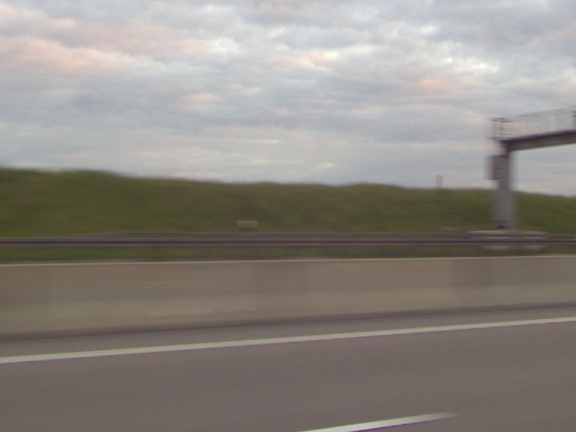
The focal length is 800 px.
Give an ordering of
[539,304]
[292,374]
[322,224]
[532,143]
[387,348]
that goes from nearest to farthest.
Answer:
1. [292,374]
2. [387,348]
3. [539,304]
4. [322,224]
5. [532,143]

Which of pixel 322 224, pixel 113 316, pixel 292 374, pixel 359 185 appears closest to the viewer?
pixel 292 374

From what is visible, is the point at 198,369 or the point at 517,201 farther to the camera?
the point at 517,201

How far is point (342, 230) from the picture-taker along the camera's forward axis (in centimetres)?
3766

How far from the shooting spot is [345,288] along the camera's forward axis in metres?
11.4

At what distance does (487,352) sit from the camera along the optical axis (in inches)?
345

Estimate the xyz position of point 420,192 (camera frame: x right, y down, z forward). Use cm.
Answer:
(731, -124, 4366)

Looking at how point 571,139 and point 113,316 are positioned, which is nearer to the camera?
point 113,316

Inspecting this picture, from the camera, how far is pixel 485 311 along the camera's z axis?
12.3m

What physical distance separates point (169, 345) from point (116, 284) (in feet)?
4.48

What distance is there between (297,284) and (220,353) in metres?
2.76

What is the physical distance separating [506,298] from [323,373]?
20.3 ft

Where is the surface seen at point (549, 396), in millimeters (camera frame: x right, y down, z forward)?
(2219, 1468, 6680)

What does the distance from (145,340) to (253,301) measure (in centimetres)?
191

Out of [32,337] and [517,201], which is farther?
[517,201]

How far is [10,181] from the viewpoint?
33.0 metres

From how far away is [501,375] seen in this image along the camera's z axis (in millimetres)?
7529

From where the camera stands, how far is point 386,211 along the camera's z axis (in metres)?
40.4

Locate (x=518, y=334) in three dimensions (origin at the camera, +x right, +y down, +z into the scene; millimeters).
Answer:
(2971, 1458, 10148)

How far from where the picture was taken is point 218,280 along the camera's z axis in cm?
1053

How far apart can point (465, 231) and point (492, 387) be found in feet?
115

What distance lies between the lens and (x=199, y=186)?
37.2m

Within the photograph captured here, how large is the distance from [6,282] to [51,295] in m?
0.52
